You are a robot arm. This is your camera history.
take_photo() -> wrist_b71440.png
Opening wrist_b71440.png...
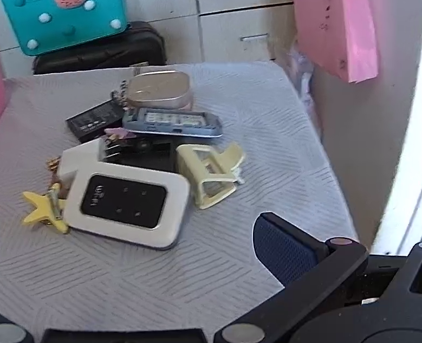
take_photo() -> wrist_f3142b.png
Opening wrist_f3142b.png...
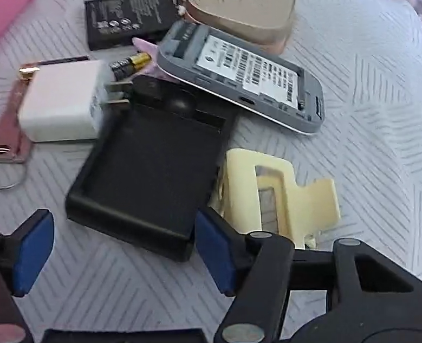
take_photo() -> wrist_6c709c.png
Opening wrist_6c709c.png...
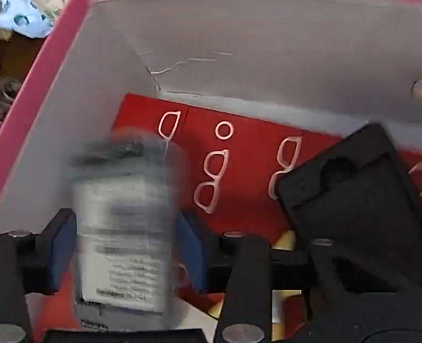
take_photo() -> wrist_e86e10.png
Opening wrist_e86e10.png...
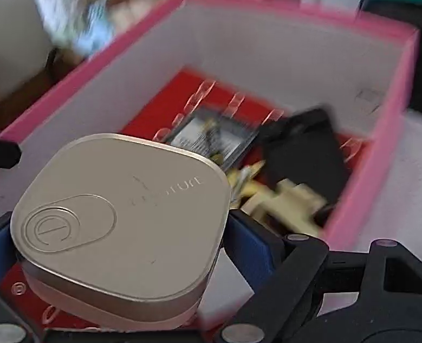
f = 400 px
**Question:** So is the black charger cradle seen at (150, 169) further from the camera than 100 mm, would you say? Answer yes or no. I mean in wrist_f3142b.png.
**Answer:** yes

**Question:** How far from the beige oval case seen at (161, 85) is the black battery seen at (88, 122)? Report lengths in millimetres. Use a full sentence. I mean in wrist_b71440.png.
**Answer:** A string stretched from the black battery seen at (88, 122) to the beige oval case seen at (161, 85) would measure 93 mm.

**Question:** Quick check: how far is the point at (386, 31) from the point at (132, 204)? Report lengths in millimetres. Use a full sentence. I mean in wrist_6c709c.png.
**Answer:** The segment joining the point at (386, 31) and the point at (132, 204) has a length of 130 mm.

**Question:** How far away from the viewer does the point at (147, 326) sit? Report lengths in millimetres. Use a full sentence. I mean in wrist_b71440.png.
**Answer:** Looking through the camera, the point at (147, 326) is about 241 mm away.

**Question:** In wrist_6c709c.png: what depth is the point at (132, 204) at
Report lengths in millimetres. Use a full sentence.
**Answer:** The distance between the lens and the point at (132, 204) is 145 mm.

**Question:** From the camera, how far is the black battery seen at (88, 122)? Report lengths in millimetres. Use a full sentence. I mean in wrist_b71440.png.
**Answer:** The photo places the black battery seen at (88, 122) at a depth of 427 mm.

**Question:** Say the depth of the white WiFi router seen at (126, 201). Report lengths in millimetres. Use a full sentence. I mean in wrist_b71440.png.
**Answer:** Along the camera's viewing axis, the white WiFi router seen at (126, 201) is 301 mm out.

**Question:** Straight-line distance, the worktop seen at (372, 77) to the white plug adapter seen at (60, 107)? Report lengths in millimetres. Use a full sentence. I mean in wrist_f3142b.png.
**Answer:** The distance of the worktop seen at (372, 77) from the white plug adapter seen at (60, 107) is about 206 mm.

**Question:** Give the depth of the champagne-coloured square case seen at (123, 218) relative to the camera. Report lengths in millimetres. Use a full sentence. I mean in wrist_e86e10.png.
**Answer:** The distance from the camera to the champagne-coloured square case seen at (123, 218) is 113 mm.

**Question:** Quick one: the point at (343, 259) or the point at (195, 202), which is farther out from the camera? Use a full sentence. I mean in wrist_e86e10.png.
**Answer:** Comparing the point at (343, 259) and the point at (195, 202), the more distant object is the point at (195, 202).

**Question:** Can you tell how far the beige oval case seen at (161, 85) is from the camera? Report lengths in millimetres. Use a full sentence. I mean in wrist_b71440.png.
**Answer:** The range from the camera to the beige oval case seen at (161, 85) is 451 mm.

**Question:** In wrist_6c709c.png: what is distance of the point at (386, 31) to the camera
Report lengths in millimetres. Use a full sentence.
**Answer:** Relative to the camera, the point at (386, 31) sits at a depth of 160 mm.

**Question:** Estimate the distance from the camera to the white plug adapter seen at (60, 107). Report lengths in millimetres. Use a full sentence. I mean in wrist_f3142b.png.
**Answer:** The distance from the camera to the white plug adapter seen at (60, 107) comes out to 185 mm.

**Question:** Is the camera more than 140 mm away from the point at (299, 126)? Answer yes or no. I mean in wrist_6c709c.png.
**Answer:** yes

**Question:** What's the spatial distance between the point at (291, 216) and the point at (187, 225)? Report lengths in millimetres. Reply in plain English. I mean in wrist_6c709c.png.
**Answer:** Straight-line distance, the point at (291, 216) to the point at (187, 225): 75 mm.

